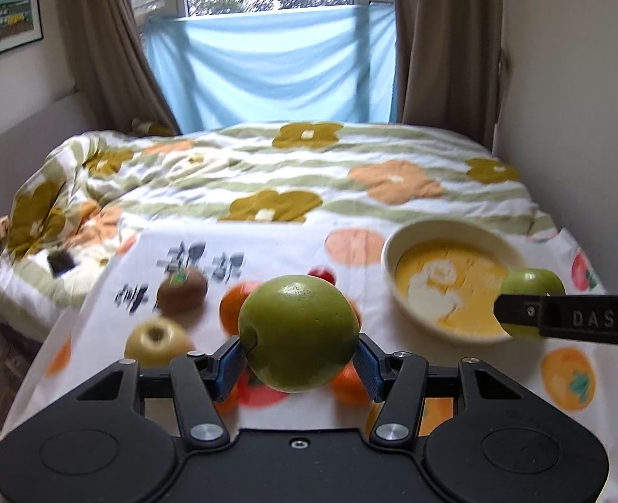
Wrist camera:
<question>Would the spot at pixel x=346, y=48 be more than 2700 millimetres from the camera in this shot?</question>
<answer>no</answer>
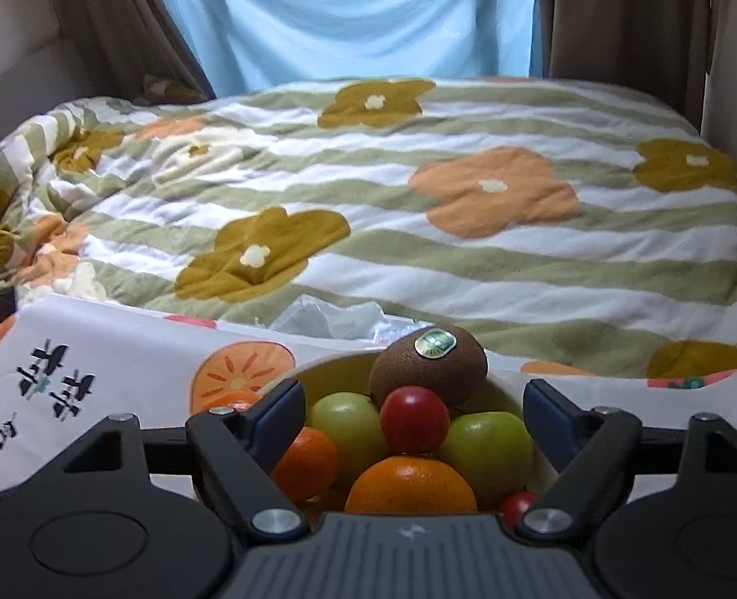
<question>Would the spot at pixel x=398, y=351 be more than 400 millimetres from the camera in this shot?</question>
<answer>no</answer>
